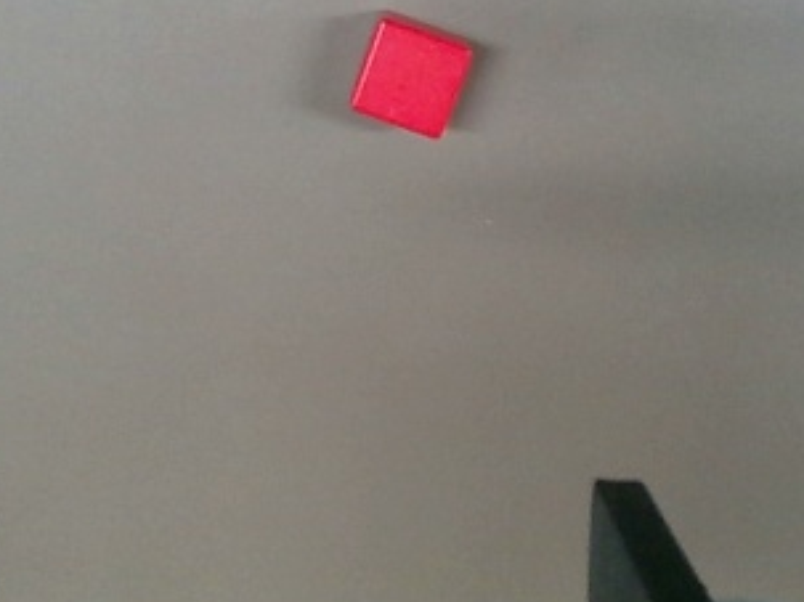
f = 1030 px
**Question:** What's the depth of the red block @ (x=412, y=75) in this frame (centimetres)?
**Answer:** 52.5 centimetres

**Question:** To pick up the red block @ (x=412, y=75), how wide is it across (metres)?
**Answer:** 0.051 metres

